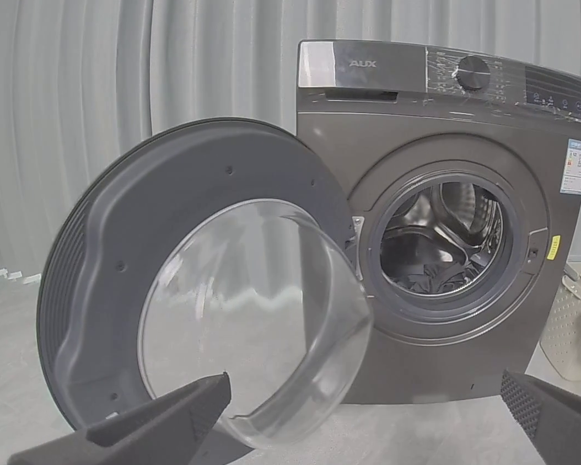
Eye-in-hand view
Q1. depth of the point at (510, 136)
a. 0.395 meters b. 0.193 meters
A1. a

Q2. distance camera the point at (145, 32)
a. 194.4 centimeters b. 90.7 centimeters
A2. b

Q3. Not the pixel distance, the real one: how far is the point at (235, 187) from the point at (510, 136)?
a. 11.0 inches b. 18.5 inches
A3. b

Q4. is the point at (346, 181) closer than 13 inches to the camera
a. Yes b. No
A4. b

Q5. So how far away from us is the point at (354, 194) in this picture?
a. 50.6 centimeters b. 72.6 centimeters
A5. a

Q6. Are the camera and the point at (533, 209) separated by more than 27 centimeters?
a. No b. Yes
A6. b

